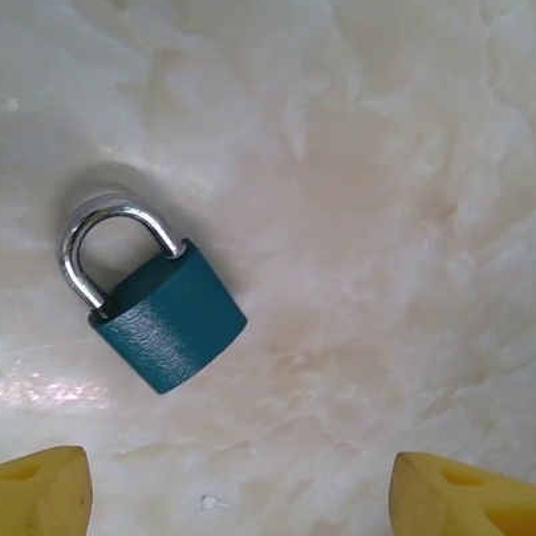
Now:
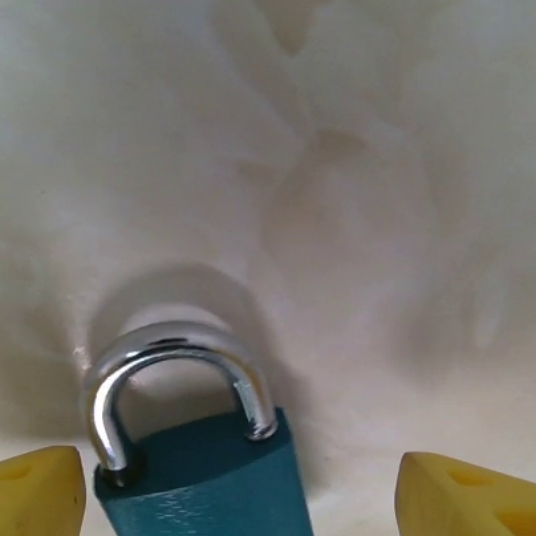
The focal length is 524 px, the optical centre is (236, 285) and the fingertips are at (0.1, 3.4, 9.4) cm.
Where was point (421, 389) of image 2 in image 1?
[276, 201]
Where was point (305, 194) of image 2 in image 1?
[160, 92]
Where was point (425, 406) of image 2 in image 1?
[283, 212]
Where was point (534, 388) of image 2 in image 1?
[343, 179]
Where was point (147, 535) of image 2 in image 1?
[133, 346]
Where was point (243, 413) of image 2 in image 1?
[162, 245]
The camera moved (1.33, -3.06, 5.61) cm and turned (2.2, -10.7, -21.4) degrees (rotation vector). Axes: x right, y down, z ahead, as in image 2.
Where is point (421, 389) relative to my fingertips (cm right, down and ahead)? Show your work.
Match in image 1: (276, 201)
Lens distortion: small
With the camera's turn undone = (276, 201) rotated by (-2.2, 10.7, 21.4) degrees = (400, 258)
Disparity in y = 258 − 389 = -131 px
Pixels from centre = 258 − 285 = -27 px
Depth = (focal length × move down − pixels from centre × move ahead) ÷ disparity = (524 × (-3.06) − (-27) × 5.61) ÷ (-131) = (-1603.44 − (-151.47)) ÷ (-131) = -1451.97 ÷ (-131) = 11.1 cm
Right of the camera = (x − centre x) × depth ÷ focal length = (421 − 236) × 11.1 ÷ 524 = 3.9 cm
Down from the camera = (y − centre y) × depth ÷ focal length = (389 − 285) × 11.1 ÷ 524 = 2.2 cm
From the fingertips = (right, down, depth) − fingertips = (3.9, 2.2, 11.1) − (0.1, 3.4, 9.4) = (3.8, -1.2, 1.7) cm
Would closing now pinch that exact spot? no
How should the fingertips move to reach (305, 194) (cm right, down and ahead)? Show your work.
Match in image 1: (160, 92)
Lens distortion: small
With the camera's turn undone = (160, 92) rotated by (-2.2, 10.7, 21.4) degrees = (328, 117)
Disparity in y = 117 − 194 = -77 px
Pixels from centre = 117 − 285 = -168 px
Depth = (focal length × move down − pixels from centre × move ahead) ÷ disparity = (524 × (-3.06) − (-168) × 5.61) ÷ (-77) = (-1603.44 − (-942.48)) ÷ (-77) = -660.96 ÷ (-77) = 8.6 cm
Right of the camera = (x − centre x) × depth ÷ focal length = (305 − 236) × 8.6 ÷ 524 = 1.1 cm
Down from the camera = (y − centre y) × depth ÷ focal length = (194 − 285) × 8.6 ÷ 524 = -1.5 cm
From the fingertips = (right, down, depth) − fingertips = (1.1, -1.5, 8.6) − (0.1, 3.4, 9.4) = (1.0, -4.9, -0.8) cm
Would closing now pinch that exact spot? no
